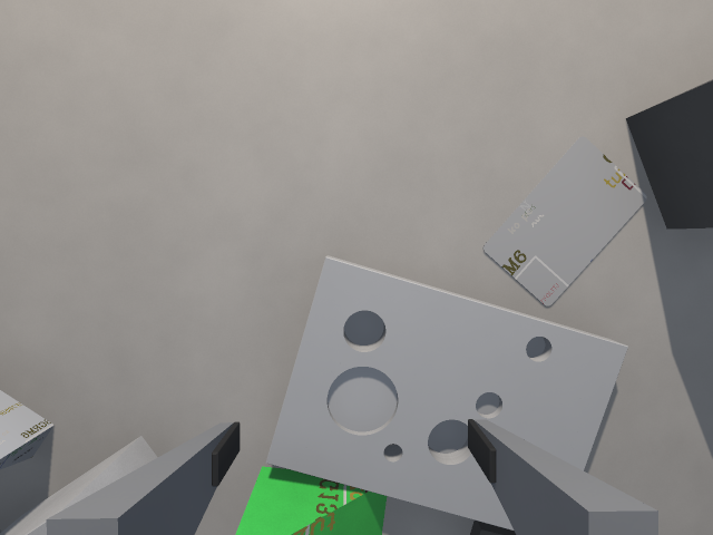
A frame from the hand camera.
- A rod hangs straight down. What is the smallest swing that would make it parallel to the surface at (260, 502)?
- 0 degrees
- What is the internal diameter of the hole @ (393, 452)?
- 11 mm
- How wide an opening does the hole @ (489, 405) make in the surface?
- 15 mm
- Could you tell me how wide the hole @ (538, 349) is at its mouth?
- 14 mm
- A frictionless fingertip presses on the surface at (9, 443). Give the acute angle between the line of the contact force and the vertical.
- 90 degrees
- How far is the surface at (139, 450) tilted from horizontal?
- 90 degrees
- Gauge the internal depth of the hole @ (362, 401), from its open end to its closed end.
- 4 mm
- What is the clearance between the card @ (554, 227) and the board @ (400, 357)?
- 8 mm
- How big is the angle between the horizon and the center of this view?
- 85 degrees
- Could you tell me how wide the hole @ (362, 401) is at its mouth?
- 40 mm
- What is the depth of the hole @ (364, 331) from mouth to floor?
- 12 mm
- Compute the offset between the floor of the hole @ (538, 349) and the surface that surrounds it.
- 7 mm
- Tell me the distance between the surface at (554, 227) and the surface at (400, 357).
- 117 mm
